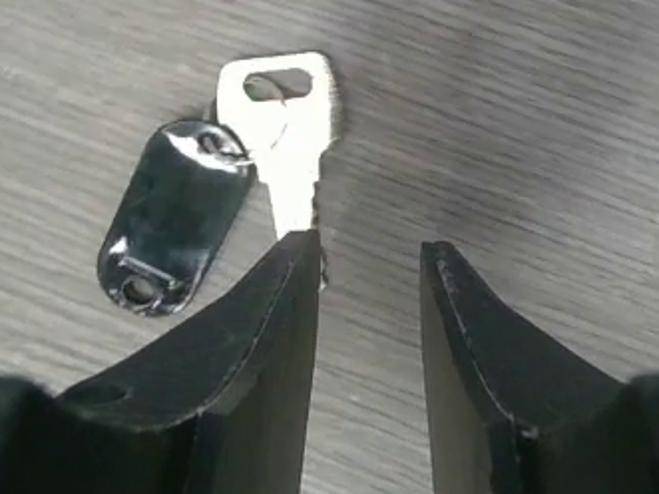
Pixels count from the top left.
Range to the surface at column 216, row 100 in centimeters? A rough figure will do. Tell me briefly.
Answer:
The camera is 16 centimeters from the surface at column 216, row 100.
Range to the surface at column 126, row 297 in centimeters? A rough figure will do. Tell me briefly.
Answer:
The camera is 17 centimeters from the surface at column 126, row 297.
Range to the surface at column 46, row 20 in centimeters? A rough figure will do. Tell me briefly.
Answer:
The camera is 16 centimeters from the surface at column 46, row 20.
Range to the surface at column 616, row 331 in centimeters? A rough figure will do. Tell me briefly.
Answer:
The camera is 16 centimeters from the surface at column 616, row 331.
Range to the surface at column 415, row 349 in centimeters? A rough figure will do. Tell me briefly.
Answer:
The camera is 17 centimeters from the surface at column 415, row 349.
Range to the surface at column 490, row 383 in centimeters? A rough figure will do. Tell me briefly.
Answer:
The camera is 8 centimeters from the surface at column 490, row 383.
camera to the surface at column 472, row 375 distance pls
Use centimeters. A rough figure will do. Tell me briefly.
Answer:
It's about 8 centimeters away.
